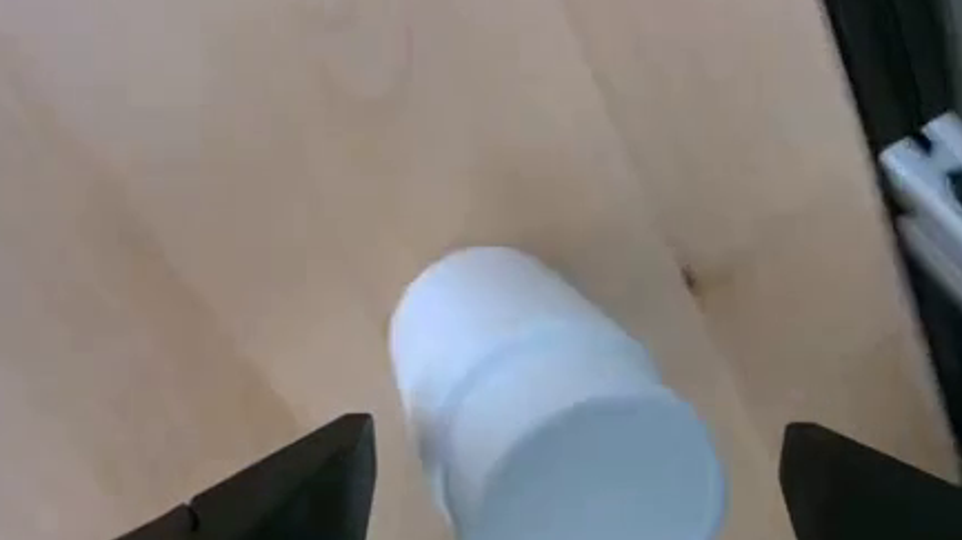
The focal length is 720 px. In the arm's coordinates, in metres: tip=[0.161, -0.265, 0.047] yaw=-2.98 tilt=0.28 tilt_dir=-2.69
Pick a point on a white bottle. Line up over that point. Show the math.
White bottle: at (554, 461)
Going straight down, the gripper lands at: (592, 459)
Gap right in the image ≈ -0.008 m
Gap up in the image ≈ 0.004 m
Image right, in the arm's axes = (cos(yaw), sin(yaw)) = (cos(-2.98), sin(-2.98)) = (-0.987, -0.161)
Image up, in the arm's axes = (-sin(yaw), cos(yaw)) = (0.161, -0.987)
Move = gap right × image right + gap up × image up = -0.008 × (-0.987, -0.161) + 0.004 × (0.161, -0.987) = (0.009, -0.003) m
Target = tip + move = (0.161, -0.265) + (0.009, -0.003) = (0.170, -0.268) m
Distance to move = √(0.009² + (-0.003)²) = 0.009 m
Lined up to begin with (within 0.02 m)? 0.009 < 0.02, so yes
